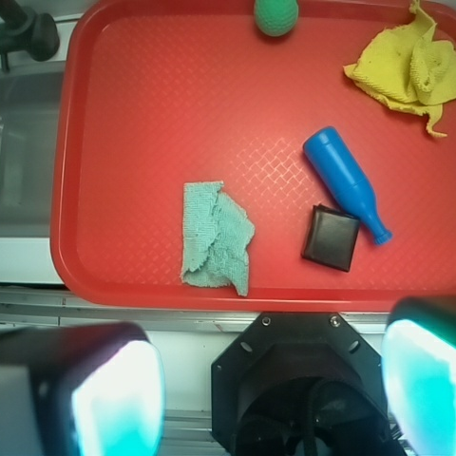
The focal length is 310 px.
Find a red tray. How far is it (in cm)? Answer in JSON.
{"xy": [177, 95], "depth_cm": 29.5}
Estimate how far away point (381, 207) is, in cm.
29.4
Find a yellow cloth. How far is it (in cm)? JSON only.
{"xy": [410, 69], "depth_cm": 28.0}
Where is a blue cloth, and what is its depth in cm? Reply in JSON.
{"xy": [215, 237], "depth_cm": 26.7}
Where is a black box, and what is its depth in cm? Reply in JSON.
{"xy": [330, 238], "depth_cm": 26.8}
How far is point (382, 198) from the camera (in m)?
0.29
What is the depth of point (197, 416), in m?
0.28
